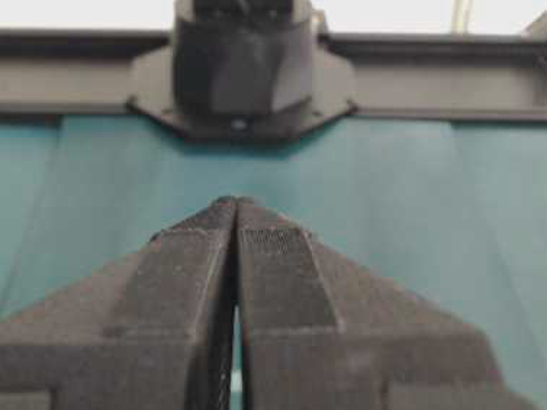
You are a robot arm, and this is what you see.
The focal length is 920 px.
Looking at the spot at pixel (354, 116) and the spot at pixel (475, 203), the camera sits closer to the spot at pixel (475, 203).
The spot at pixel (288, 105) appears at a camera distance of 78 centimetres.
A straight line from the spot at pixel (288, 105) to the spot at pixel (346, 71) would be 11 centimetres long.
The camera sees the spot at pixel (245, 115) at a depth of 76 centimetres.
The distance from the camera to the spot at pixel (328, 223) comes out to 66 centimetres.
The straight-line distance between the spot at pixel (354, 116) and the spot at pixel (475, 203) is 16 centimetres.
